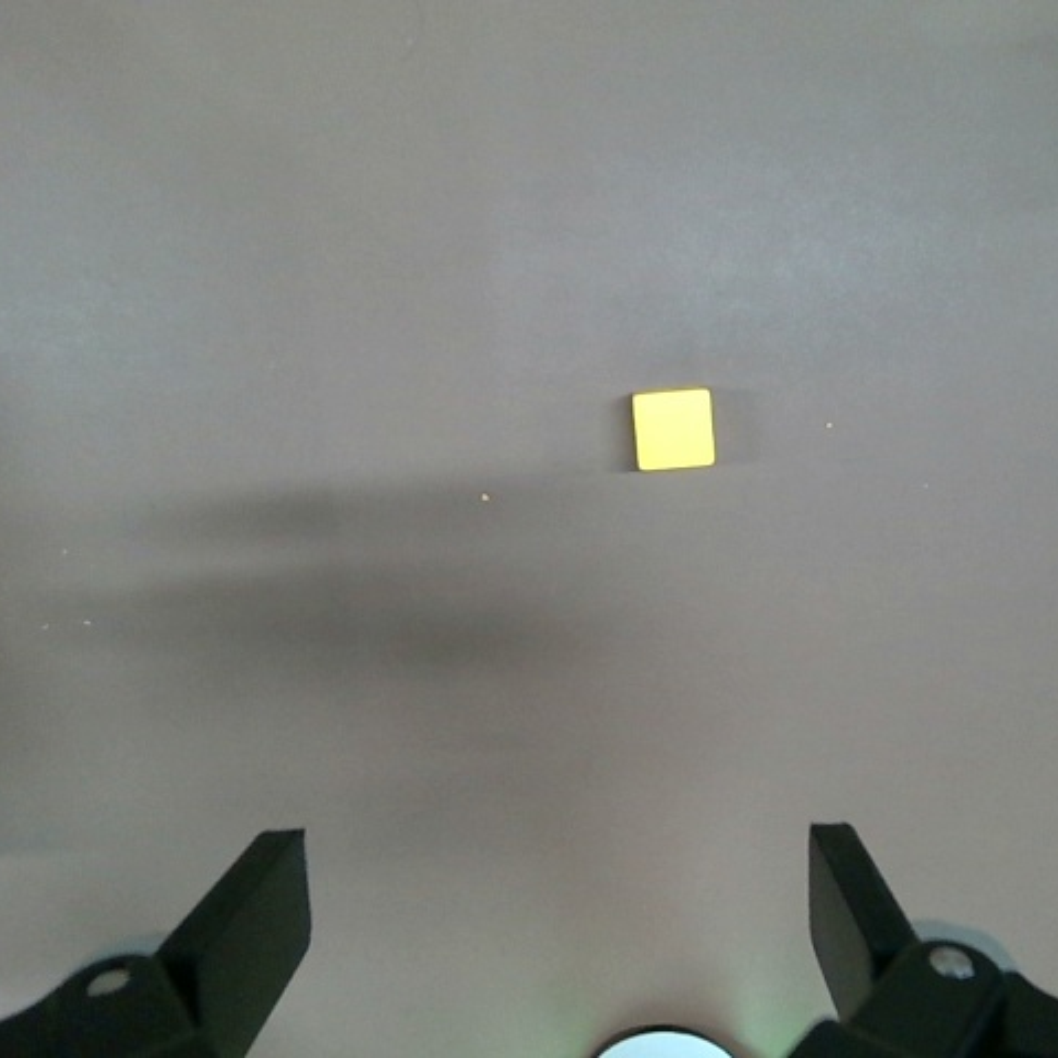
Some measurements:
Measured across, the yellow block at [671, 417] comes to 5.1 cm.
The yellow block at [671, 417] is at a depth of 55.4 cm.
